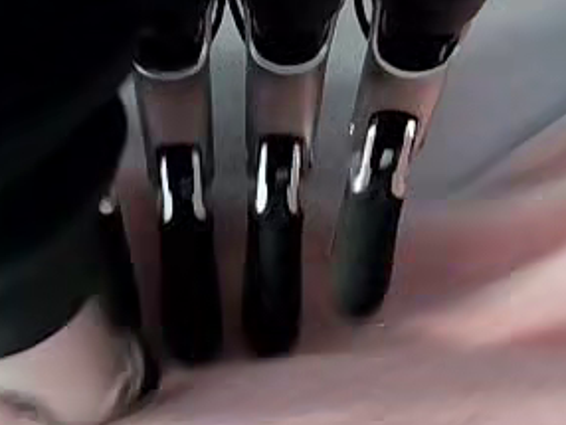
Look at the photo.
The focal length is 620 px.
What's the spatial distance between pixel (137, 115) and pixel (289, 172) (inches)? 1.4 inches
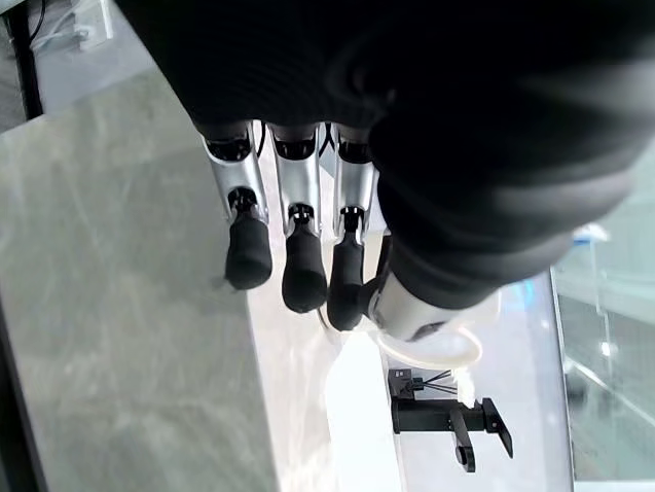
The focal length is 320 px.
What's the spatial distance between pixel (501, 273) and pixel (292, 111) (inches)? 2.3 inches
